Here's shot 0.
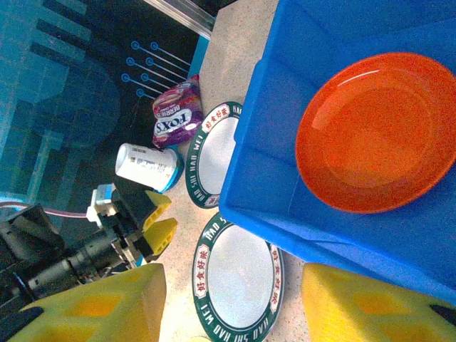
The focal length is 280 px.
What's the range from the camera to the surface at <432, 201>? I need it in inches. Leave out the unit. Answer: 8.6
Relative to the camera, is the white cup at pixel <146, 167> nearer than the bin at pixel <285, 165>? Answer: no
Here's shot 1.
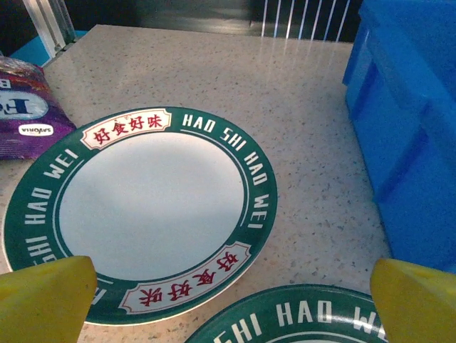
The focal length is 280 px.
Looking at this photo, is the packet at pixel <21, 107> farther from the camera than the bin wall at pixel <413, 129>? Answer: yes
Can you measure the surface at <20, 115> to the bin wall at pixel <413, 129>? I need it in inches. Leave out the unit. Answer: 11.0
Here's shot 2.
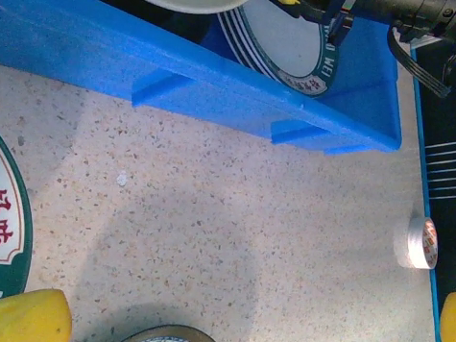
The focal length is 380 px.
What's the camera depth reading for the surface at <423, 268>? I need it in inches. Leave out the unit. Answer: 26.0
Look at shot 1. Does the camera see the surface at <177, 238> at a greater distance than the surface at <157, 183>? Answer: no
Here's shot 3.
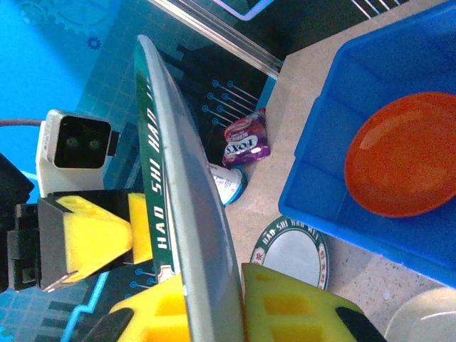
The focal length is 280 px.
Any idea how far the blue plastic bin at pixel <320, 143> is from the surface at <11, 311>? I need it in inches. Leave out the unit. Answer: 29.8
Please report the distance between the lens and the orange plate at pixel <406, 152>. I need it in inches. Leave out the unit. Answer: 12.8
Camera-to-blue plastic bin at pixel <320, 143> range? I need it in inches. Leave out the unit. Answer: 14.5
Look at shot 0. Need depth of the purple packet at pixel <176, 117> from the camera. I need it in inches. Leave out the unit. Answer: 21.8
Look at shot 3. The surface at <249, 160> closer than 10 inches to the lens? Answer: no
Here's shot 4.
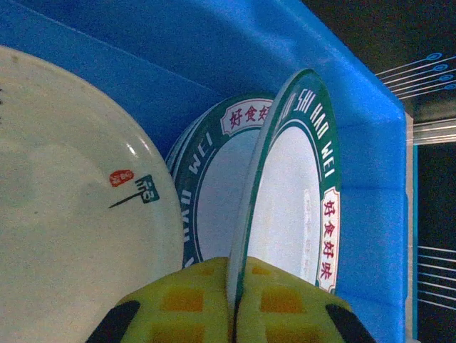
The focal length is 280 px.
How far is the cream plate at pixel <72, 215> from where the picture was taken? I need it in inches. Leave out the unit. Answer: 4.6
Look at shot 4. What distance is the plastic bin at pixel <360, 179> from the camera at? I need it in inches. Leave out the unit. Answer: 9.9
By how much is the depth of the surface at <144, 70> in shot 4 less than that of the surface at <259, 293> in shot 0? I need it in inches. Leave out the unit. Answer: 6.4
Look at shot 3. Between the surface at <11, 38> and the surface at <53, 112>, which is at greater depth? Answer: surface at <11, 38>
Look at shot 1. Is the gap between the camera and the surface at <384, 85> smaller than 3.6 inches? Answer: no
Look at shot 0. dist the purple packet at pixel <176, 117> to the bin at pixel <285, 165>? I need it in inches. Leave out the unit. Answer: 12.2
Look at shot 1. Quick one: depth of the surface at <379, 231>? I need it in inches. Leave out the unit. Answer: 7.7
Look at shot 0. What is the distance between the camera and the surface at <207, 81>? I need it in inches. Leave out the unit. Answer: 22.8
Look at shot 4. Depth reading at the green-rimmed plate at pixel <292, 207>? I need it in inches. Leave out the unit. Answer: 7.2
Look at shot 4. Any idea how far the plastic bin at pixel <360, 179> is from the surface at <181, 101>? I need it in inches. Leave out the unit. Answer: 6.8
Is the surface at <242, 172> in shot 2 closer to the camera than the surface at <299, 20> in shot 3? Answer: yes
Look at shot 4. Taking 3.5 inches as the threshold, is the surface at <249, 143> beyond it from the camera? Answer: yes
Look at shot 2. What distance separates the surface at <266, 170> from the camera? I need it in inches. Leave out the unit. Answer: 14.3
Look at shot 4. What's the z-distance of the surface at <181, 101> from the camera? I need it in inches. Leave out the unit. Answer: 7.6
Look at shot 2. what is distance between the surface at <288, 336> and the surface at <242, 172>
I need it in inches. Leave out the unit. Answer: 6.5
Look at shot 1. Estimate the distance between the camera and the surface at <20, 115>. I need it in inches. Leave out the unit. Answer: 8.7
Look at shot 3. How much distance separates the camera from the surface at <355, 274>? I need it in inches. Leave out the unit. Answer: 13.4
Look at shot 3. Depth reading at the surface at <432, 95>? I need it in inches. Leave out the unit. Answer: 12.2
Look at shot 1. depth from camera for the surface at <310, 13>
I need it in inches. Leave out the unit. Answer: 15.2
